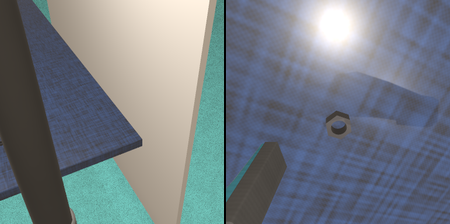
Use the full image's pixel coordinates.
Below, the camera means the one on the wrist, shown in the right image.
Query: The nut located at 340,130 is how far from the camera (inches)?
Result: About 4.4 inches
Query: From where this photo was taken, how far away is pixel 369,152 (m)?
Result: About 0.124 metres
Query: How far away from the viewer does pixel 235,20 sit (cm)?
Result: About 9.2 centimetres
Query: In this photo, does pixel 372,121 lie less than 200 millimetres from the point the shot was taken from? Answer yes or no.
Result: Yes
